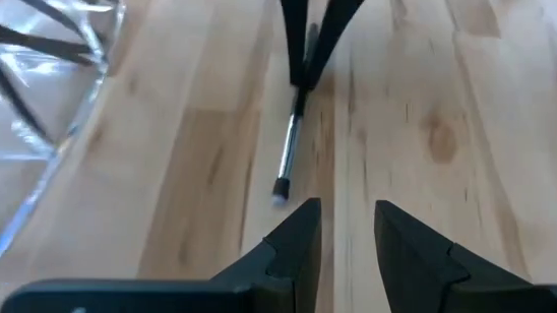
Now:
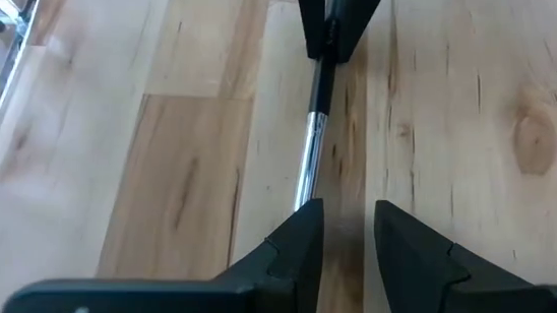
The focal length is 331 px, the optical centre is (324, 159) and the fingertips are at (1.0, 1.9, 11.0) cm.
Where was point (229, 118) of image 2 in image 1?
[243, 124]
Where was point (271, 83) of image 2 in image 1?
[271, 104]
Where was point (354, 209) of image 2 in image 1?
[327, 184]
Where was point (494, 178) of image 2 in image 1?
[417, 164]
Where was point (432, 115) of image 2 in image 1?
[378, 125]
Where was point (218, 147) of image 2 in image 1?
[236, 143]
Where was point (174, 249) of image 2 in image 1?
[205, 211]
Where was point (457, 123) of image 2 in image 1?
[394, 130]
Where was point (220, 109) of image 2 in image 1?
[237, 118]
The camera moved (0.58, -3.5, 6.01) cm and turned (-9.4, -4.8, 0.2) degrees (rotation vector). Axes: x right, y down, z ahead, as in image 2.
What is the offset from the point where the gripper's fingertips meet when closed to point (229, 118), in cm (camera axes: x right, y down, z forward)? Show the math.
Match in image 1: (243, 124)
Lens distortion: small
Corrected for the turn = (243, 124) rotated by (9.4, 4.8, -0.2) degrees = (270, 69)
Disparity in y = 69 - 118 = -49 px
Pixels from centre = 69 - 159 = -90 px
Depth = (focal length · move down - pixels from centre · move ahead) / disparity = (331 · (-3.5) - (-90) · 6.01) / (-49) = (-1158.5 - (-540.9)) / (-49) = -617.6 / (-49) = 12.6 cm
Right of the camera = (x - centre x) · depth / focal length = (229 - 324) · 12.6 / 331 = -3.6 cm
Down from the camera = (y - centre y) · depth / focal length = (118 - 159) · 12.6 / 331 = -1.6 cm
Offset = (right, down, depth) - fingertips = (-3.6, -1.6, 12.6) - (1.0, 1.9, 11.0) = (-4.6, -3.5, 1.6) cm
Would closing now pinch that exact spot? no
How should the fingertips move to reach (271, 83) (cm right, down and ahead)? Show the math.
Match in image 1: (271, 104)
Lens distortion: small
Corrected for the turn = (271, 104) rotated by (9.4, 4.8, -0.2) degrees = (297, 47)
Disparity in y = 47 - 83 = -36 px
Pixels from centre = 47 - 159 = -112 px
Depth = (focal length · move down - pixels from centre · move ahead) / disparity = (331 · (-3.5) - (-112) · 6.01) / (-36) = (-1158.5 - (-673.12)) / (-36) = -485.38 / (-36) = 13.5 cm
Right of the camera = (x - centre x) · depth / focal length = (271 - 324) · 13.5 / 331 = -2.2 cm
Down from the camera = (y - centre y) · depth / focal length = (83 - 159) · 13.5 / 331 = -3.1 cm
Offset = (right, down, depth) - fingertips = (-2.2, -3.1, 13.5) - (1.0, 1.9, 11.0) = (-3.2, -5.0, 2.5) cm
Would closing now pinch that exact spot? no
